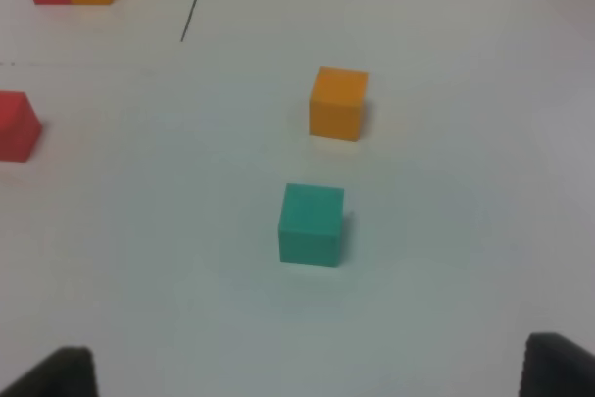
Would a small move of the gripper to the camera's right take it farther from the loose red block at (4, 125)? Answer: yes
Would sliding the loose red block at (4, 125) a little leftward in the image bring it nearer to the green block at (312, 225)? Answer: no
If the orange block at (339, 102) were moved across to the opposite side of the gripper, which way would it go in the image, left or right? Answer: left
